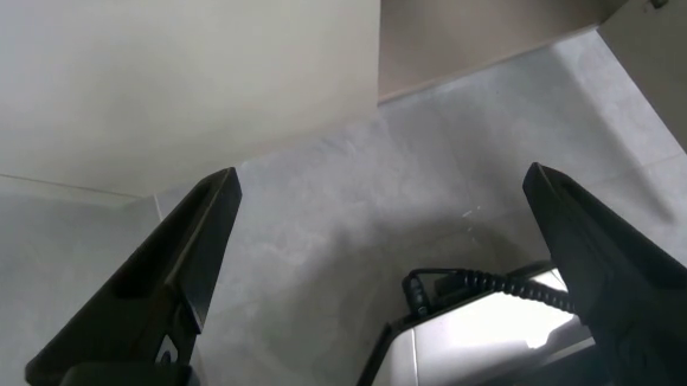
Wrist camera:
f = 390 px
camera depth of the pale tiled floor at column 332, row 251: 68.2 cm
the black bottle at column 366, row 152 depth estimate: no black bottle in view
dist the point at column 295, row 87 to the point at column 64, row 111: 20.0 cm
